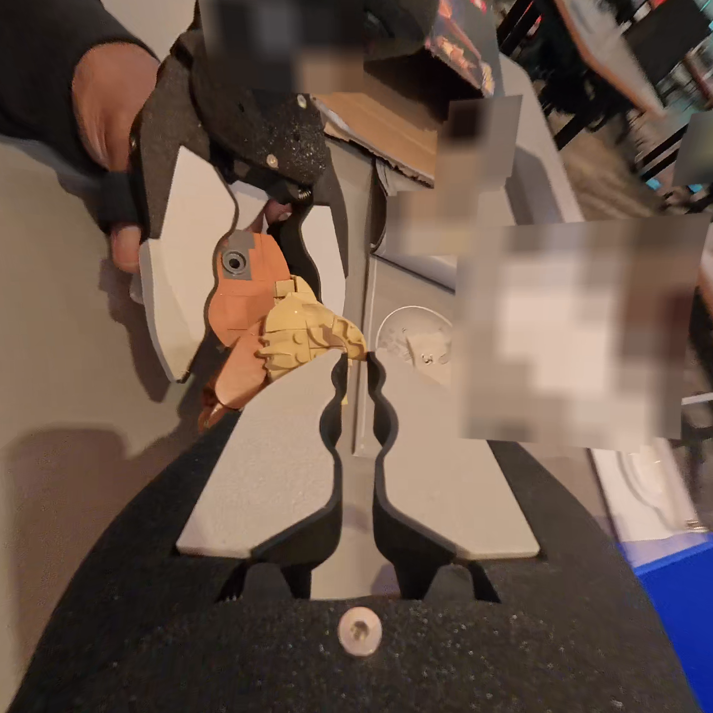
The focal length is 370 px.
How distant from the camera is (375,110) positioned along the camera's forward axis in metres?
0.447

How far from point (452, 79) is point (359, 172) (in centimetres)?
32.1

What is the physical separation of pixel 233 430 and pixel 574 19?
2.729 m

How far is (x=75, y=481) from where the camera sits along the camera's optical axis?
0.590ft

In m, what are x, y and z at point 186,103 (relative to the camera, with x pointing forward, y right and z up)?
(0.154, -0.068, 0.100)

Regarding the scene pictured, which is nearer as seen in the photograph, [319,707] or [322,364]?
[319,707]

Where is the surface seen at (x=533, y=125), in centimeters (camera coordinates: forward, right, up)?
(68.3, 31.8, 41.0)

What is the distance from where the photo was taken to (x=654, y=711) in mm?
43

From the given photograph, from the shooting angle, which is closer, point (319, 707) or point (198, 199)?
point (319, 707)

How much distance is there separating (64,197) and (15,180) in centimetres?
2.4

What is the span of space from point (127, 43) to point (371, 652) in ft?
0.881

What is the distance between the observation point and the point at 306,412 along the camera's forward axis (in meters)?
0.095

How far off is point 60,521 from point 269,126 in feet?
0.695

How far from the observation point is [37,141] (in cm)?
24.4

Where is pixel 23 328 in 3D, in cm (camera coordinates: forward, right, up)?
(19.8, -17.8, 1.4)

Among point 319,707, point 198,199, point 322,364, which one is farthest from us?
point 198,199

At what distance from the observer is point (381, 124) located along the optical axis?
44.2 centimetres

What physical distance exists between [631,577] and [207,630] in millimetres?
67

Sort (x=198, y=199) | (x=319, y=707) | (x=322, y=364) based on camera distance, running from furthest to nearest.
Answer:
(x=198, y=199) → (x=322, y=364) → (x=319, y=707)

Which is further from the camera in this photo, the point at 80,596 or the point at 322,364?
the point at 322,364

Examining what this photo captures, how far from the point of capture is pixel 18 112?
0.688 ft

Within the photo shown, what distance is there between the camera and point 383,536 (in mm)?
73

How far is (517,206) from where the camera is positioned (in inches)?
20.78
